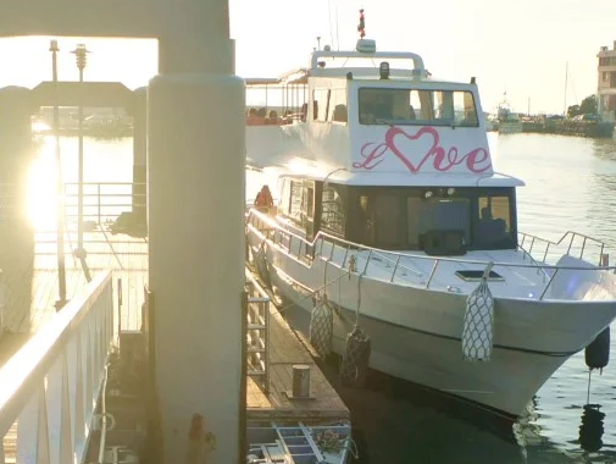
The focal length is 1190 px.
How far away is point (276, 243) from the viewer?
78.0ft

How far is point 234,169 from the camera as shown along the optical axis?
10541mm

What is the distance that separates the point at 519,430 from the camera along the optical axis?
16851 millimetres

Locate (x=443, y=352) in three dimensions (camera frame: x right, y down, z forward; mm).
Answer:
(1956, 1733, 17072)

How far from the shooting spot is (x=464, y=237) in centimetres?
1953

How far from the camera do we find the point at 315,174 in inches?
844

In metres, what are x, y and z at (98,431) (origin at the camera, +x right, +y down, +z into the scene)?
(-1.95, 1.86, 11.18)

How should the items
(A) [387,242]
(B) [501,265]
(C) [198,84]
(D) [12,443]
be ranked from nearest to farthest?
1. (D) [12,443]
2. (C) [198,84]
3. (B) [501,265]
4. (A) [387,242]

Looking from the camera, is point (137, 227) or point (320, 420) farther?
point (137, 227)

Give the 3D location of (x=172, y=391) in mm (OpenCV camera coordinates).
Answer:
(-1193, 1410, 10584)

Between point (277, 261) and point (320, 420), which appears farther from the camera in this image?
point (277, 261)

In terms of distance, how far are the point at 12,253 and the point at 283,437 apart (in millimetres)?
5671

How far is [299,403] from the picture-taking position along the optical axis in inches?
524

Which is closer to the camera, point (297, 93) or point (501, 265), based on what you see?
point (501, 265)

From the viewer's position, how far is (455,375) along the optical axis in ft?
56.5

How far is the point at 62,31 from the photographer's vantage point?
10.4m

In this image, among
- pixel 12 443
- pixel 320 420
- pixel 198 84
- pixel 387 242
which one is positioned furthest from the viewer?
pixel 387 242

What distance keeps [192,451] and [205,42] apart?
358 centimetres

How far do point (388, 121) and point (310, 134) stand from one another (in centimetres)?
286

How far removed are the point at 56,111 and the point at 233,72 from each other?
6.03 metres

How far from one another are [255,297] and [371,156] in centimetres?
553

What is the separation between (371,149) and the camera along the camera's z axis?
20274mm

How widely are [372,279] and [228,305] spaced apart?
7.62m
